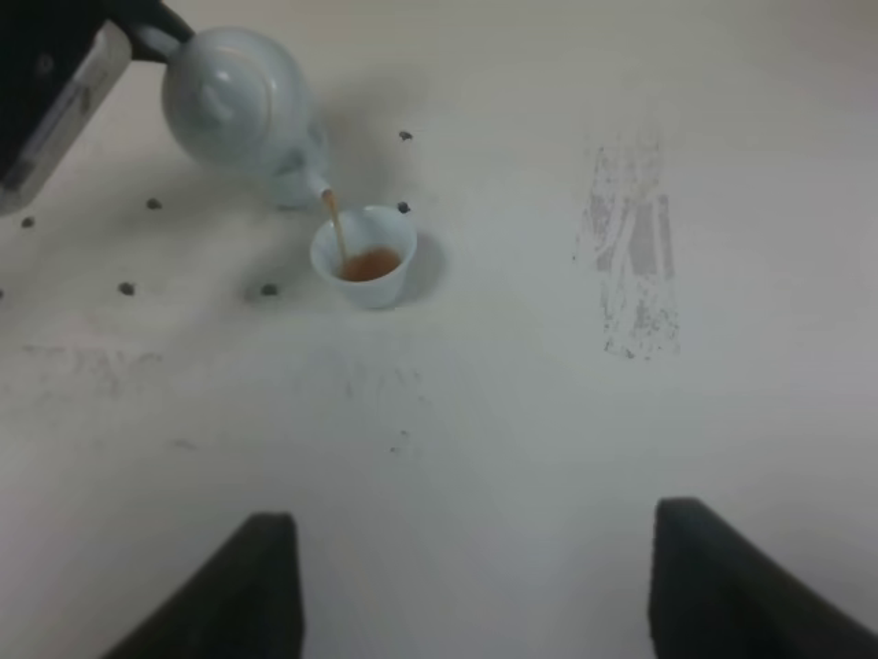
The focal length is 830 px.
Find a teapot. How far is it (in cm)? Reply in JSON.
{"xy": [236, 103], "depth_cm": 40.6}
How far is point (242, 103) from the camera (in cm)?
40.7
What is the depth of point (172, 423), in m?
0.441
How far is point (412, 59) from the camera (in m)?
0.622
